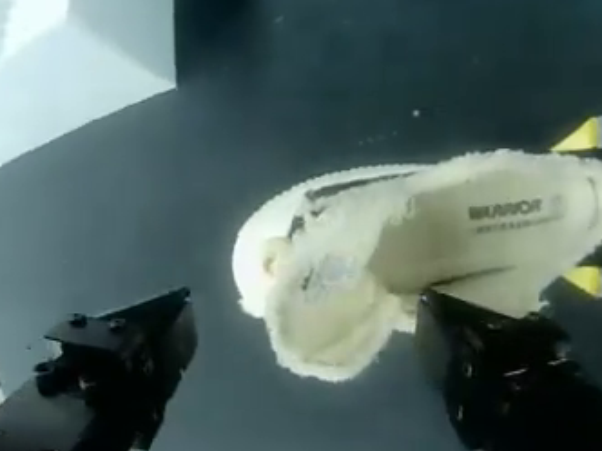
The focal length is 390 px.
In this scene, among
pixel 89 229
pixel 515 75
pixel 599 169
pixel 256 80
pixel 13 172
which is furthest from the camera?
pixel 13 172

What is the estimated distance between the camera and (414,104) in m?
0.26

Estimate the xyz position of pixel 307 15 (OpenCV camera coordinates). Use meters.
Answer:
(0.005, -0.173, 0.284)

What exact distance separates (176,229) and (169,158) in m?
0.06

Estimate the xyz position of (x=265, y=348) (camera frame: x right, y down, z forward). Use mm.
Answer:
(-27, 98, 293)

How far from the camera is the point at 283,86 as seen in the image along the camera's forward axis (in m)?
0.29

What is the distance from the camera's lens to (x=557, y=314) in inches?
9.33

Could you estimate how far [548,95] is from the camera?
0.773ft

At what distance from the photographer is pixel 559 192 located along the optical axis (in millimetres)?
217

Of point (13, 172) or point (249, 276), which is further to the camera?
point (13, 172)

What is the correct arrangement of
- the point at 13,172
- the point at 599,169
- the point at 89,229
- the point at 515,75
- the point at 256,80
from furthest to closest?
the point at 13,172
the point at 89,229
the point at 256,80
the point at 515,75
the point at 599,169

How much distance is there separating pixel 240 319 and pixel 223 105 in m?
0.17

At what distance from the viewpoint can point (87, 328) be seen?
0.08 m

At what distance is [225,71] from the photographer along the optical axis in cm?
30.2

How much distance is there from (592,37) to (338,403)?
1.186 ft

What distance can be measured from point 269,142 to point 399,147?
0.10 metres

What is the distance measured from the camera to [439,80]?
25.8 centimetres

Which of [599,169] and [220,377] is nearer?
[599,169]

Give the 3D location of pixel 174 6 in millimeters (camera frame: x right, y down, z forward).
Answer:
(-127, -211, 317)

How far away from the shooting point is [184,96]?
311 mm

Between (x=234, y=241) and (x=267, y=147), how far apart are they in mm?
78

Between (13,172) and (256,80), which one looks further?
(13,172)

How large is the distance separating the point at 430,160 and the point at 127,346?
0.24 metres
